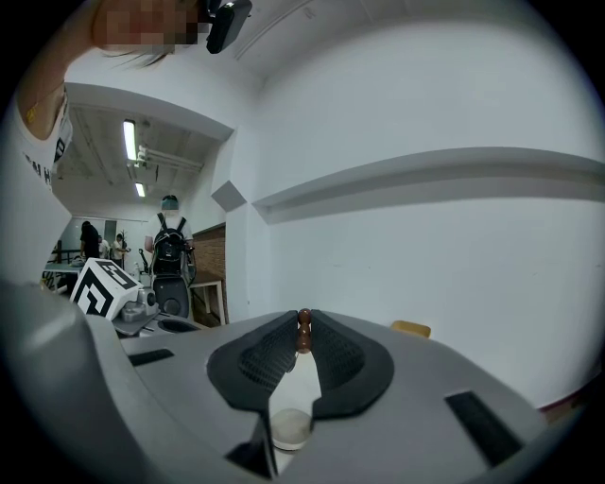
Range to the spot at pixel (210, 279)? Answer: About 1687 mm from the camera.
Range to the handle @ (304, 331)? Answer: About 100 mm from the camera.
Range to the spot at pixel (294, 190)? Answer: About 811 mm from the camera.
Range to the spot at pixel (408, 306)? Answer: About 524 mm from the camera.
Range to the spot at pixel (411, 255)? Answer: About 536 mm from the camera.
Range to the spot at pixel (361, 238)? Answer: About 682 mm from the camera.
